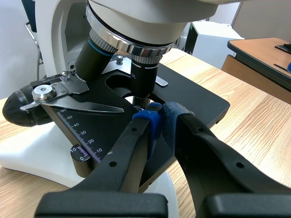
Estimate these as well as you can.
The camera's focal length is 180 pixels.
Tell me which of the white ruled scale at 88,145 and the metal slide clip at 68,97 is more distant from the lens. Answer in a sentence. Ranking the white ruled scale at 88,145 and the metal slide clip at 68,97 by depth, the farther comes out as the metal slide clip.
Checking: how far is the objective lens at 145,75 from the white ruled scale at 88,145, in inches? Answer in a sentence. The Euclidean distance from the objective lens at 145,75 to the white ruled scale at 88,145 measures 2.8in.
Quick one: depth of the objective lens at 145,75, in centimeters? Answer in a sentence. Measured from the camera, the objective lens at 145,75 is 14.7cm away.
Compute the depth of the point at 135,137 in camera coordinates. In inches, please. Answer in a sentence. Looking through the camera, the point at 135,137 is about 3.5in away.
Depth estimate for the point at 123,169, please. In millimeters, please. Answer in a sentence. In this image, the depth of the point at 123,169 is roughly 69mm.
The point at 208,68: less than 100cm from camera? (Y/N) Y
